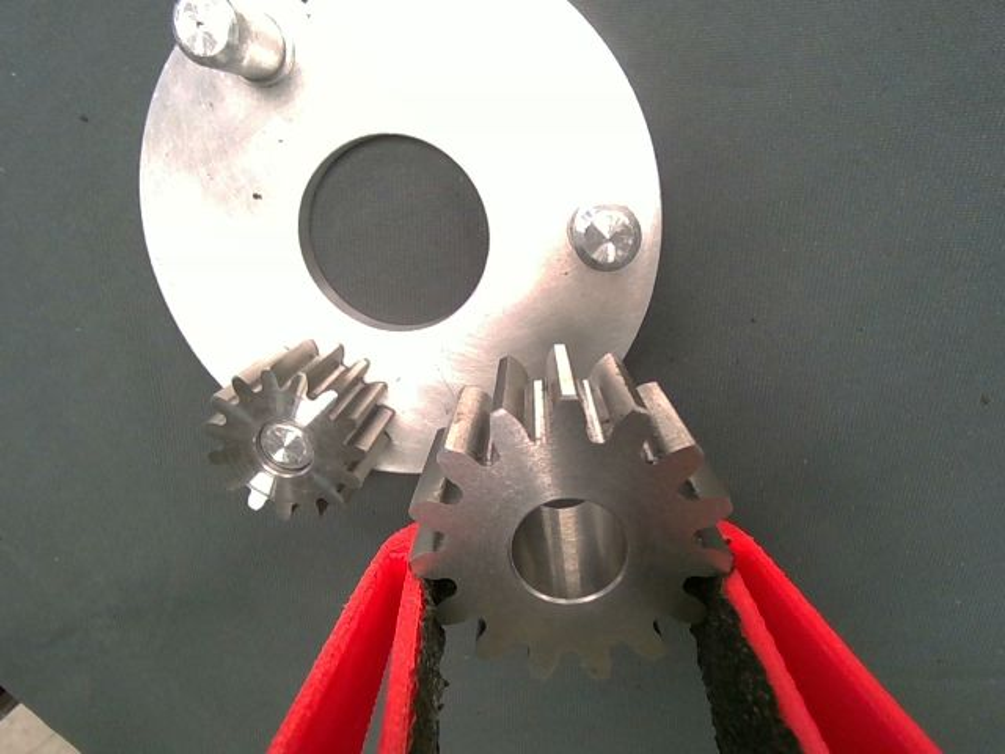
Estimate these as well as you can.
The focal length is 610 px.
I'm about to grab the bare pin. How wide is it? about 1.7 cm
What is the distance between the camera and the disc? about 14.3 cm
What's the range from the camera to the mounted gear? about 14.6 cm
